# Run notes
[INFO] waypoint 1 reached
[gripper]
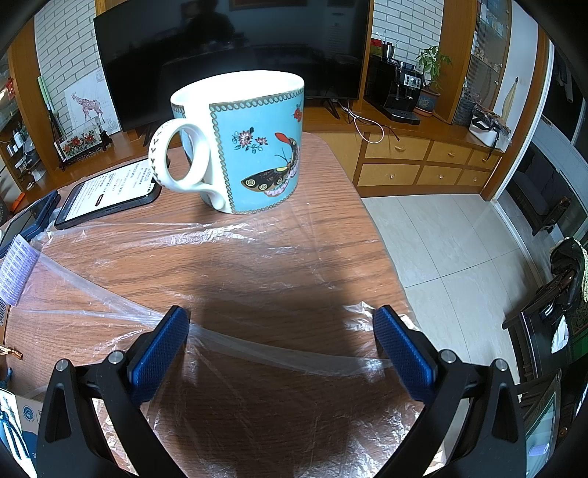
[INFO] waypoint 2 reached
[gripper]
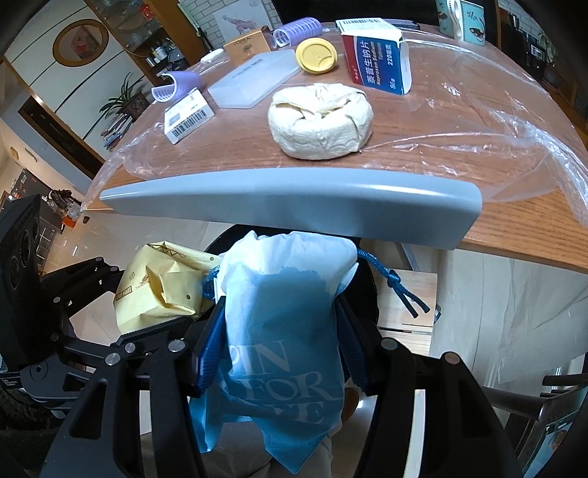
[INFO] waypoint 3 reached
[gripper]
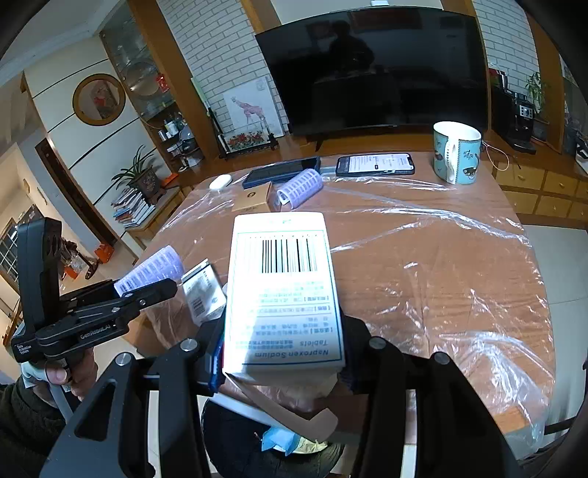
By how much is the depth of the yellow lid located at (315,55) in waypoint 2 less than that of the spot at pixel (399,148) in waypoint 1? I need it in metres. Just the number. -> 0.892
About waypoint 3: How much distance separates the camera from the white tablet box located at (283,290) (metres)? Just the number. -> 0.090
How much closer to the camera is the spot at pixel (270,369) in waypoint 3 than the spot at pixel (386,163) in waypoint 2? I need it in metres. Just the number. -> 0.026
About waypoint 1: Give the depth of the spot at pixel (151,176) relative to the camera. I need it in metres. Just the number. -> 0.173
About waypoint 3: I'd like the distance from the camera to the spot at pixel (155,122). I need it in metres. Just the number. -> 1.645
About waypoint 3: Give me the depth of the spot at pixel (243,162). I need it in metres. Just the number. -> 1.484
